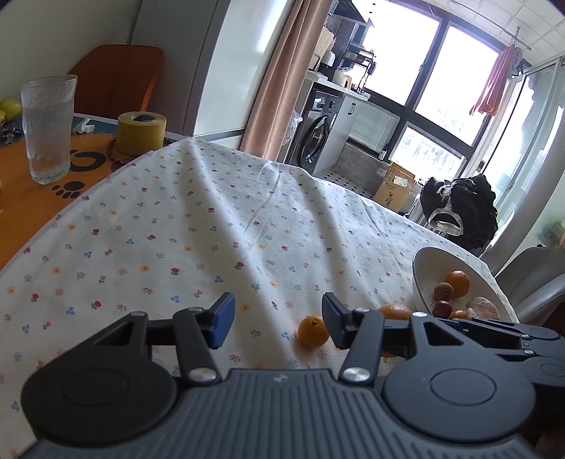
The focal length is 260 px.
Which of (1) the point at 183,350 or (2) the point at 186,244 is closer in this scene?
(1) the point at 183,350

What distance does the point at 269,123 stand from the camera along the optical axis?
1.097 metres

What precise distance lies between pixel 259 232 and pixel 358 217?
18.6cm

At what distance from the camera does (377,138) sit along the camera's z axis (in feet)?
8.307

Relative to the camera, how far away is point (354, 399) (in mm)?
49

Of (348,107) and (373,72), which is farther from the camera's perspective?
(373,72)

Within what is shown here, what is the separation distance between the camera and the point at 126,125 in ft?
1.015

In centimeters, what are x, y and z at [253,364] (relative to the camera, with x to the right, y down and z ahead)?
(-1.8, 8.8, 16.4)

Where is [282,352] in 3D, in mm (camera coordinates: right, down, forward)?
(2, 82, 173)

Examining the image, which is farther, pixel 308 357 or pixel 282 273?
pixel 282 273

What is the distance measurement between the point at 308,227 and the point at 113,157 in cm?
29.1

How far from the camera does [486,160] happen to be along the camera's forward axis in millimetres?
1737

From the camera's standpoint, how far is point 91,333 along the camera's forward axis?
5.21 inches

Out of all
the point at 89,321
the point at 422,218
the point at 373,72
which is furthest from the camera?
the point at 373,72

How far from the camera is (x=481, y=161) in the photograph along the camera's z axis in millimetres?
1900

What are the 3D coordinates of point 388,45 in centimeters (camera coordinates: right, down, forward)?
(113.7, -199.9, 204.1)

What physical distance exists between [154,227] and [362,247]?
0.806 ft

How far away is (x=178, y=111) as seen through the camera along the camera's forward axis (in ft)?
2.618

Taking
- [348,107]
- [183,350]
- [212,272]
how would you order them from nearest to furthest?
[183,350]
[212,272]
[348,107]

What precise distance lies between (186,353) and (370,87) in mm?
2943

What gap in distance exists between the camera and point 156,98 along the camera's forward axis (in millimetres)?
809

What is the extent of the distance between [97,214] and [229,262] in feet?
0.464

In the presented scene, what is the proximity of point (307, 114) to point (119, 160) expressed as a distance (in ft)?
4.557
